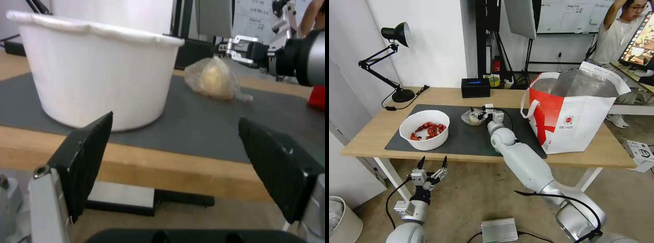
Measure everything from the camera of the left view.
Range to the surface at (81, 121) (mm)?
208mm
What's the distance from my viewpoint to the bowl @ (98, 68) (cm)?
17.8cm
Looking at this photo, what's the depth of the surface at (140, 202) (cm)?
112.5cm
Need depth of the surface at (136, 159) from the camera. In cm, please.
19.7cm
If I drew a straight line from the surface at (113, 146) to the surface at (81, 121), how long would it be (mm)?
48mm
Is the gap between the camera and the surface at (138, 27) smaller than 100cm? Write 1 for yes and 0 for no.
1
